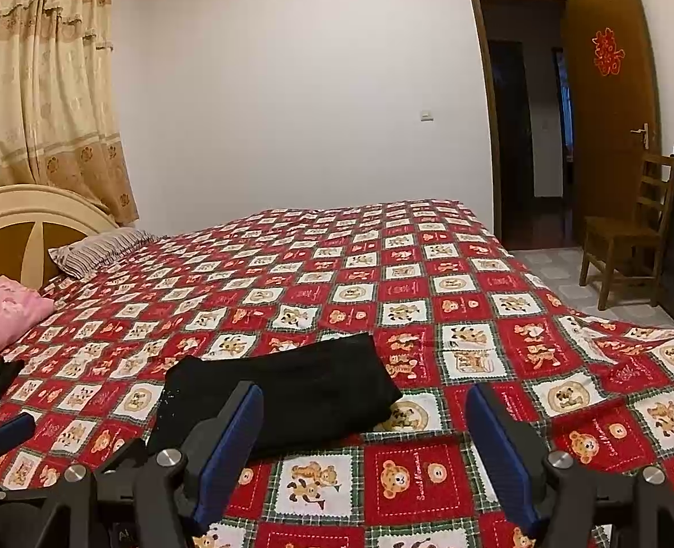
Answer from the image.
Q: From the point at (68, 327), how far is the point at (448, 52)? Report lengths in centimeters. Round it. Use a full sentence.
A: The direct distance between the point at (68, 327) and the point at (448, 52) works out to 259 centimeters.
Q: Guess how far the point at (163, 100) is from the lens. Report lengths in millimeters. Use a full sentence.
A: The range from the camera to the point at (163, 100) is 2187 millimeters.
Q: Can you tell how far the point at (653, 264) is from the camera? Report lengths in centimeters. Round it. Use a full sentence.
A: The estimated depth of the point at (653, 264) from the camera is 142 centimeters.
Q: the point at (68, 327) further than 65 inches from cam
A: no
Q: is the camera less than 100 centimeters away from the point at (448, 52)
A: no
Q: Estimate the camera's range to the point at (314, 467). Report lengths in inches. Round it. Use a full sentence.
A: Relative to the camera, the point at (314, 467) sits at a depth of 13 inches.
